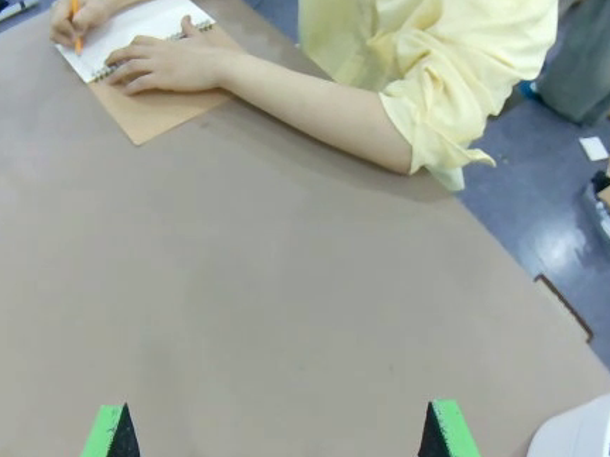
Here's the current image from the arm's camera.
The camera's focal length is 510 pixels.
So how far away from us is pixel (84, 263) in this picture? 49.6 cm
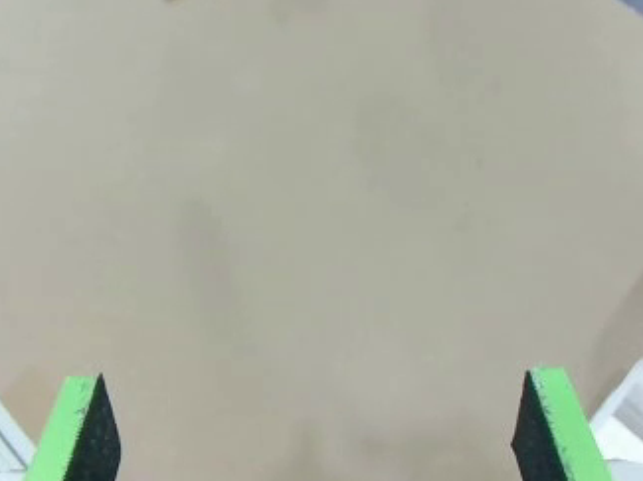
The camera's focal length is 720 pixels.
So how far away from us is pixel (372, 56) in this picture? 57.2 cm
